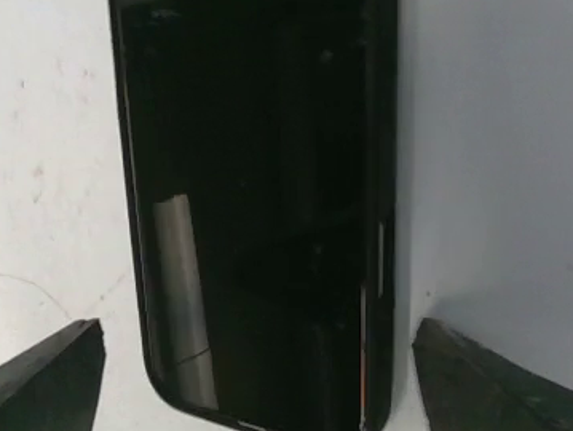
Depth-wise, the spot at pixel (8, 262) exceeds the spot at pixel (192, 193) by six centimetres.
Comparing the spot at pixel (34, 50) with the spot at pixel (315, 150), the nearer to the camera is the spot at pixel (315, 150).
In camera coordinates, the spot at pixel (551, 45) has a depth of thirteen centimetres.
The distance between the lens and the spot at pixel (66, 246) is twenty-one centimetres.
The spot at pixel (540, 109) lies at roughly thirteen centimetres from the camera.
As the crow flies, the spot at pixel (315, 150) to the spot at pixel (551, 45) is five centimetres.
